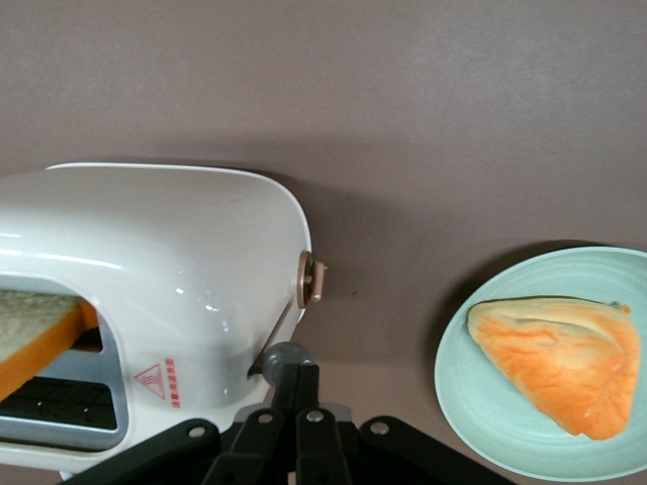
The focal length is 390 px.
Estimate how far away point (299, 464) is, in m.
0.082
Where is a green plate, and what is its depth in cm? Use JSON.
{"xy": [492, 418], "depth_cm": 31.9}
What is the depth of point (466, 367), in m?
0.310
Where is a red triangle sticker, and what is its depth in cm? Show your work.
Location: (152, 378)
Opposite edges: (146, 369), (161, 398)
Apparent span = sqrt((161 - 146)^2 + (398 - 369)^2) = 33 px
True span ≈ 1.4 cm
Distance = focal length * true span / apparent span = 390 * 1.4 / 33 = 16.5 cm
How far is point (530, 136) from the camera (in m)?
0.257
